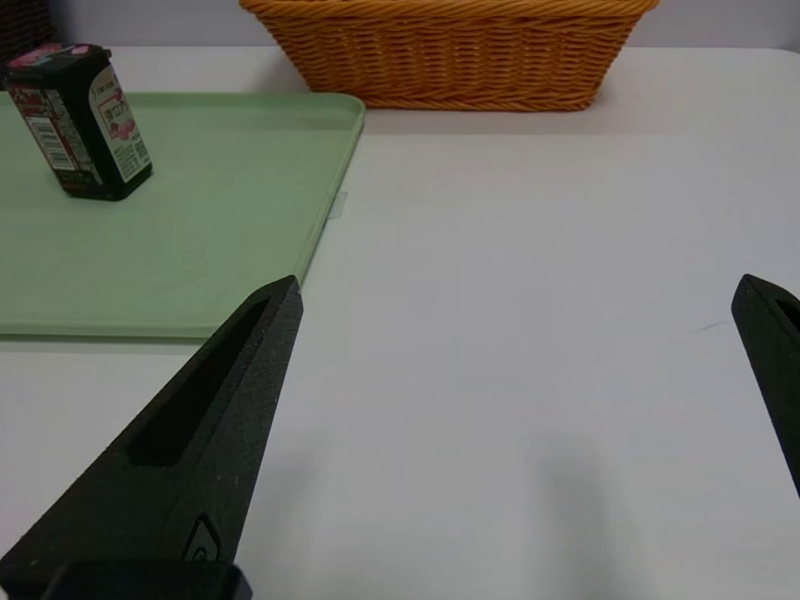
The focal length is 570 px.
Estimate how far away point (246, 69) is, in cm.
52.8
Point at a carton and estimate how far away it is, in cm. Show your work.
Pixel: (79, 122)
Edges: (35, 141), (128, 104)
Size in pixels = sqrt((128 - 35)**2 + (141 - 104)**2) = 100 px
Actual size ~ 5.5 cm
Distance = focal length * actual size / size in pixels = 570 * 5.5 / 100 = 31.4 cm
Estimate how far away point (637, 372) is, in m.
0.248
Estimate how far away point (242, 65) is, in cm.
53.6
